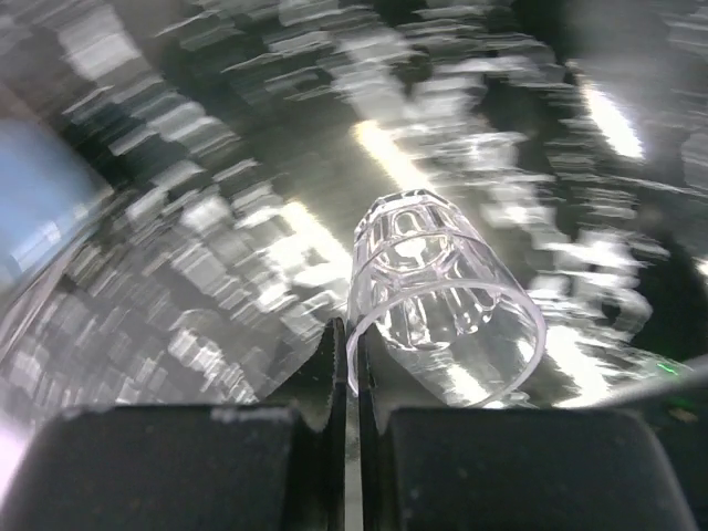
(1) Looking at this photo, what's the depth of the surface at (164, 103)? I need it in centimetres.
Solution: 25.9 cm
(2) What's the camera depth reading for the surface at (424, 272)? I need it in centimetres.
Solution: 13.2 cm
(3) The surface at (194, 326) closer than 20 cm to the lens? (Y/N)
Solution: N
